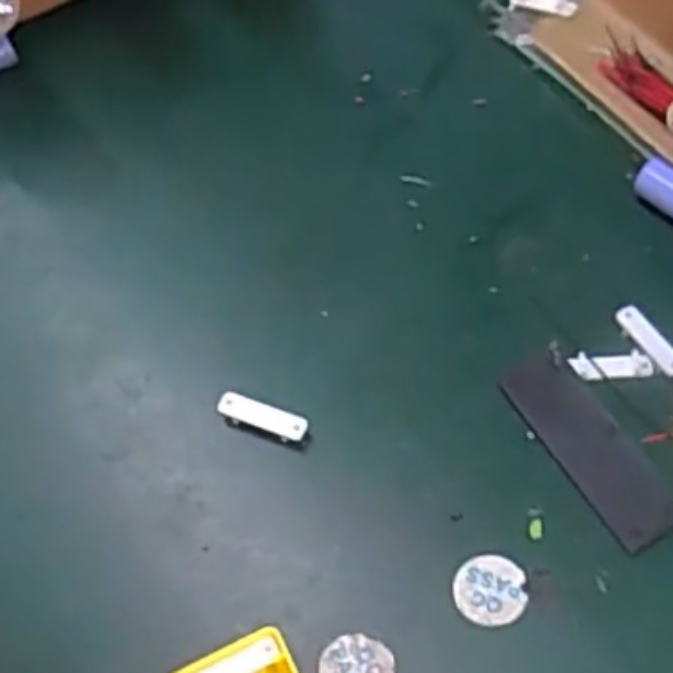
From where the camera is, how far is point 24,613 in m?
0.39

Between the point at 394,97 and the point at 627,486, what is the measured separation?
235mm

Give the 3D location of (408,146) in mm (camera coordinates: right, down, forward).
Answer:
(35, -91, 503)

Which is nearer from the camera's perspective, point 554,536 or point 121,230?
point 554,536

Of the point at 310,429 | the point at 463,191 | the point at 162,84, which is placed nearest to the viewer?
the point at 310,429

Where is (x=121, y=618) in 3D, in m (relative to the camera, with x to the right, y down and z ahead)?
(-0.078, 0.104, 0.384)

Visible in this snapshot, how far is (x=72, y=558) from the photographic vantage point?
401mm

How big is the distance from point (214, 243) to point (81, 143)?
9.5cm

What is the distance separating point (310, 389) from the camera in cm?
43.4

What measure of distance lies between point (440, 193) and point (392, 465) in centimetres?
14.3

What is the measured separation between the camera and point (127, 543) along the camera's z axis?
40.2 cm

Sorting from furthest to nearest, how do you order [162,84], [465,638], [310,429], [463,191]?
[162,84], [463,191], [310,429], [465,638]

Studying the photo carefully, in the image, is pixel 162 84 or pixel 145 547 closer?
pixel 145 547

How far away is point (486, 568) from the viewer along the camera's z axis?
37.8 centimetres

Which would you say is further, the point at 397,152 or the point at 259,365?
the point at 397,152

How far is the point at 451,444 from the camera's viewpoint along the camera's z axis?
411 mm

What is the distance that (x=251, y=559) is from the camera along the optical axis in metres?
0.39

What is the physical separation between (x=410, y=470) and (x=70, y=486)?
13.4 centimetres

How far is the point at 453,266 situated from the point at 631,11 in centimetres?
16.9

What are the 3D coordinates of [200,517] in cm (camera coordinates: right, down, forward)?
(-5.3, 7.1, 40.6)

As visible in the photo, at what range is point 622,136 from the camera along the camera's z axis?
49.3 centimetres

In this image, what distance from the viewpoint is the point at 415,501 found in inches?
15.66

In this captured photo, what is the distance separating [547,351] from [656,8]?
7.59 inches
